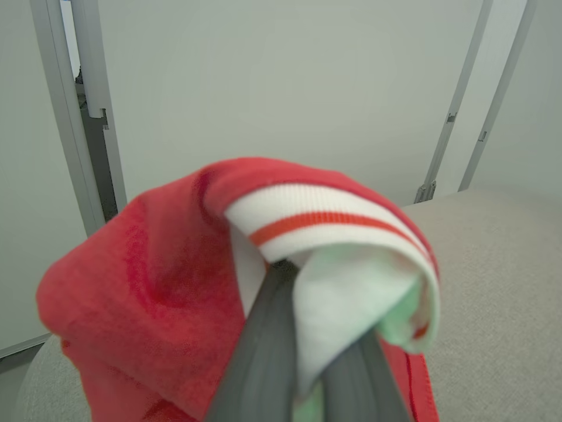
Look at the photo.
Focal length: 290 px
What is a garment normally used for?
It is normally worn on the body as clothing.
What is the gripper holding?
It is holding a piece of red fabric with a white striped band.
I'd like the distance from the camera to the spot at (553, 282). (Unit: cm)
The depth is 36.1 cm.
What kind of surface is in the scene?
There is a light grey, speckled surface with pale panels behind it.
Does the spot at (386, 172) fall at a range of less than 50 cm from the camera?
no
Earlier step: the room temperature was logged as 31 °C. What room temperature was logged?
31 °C
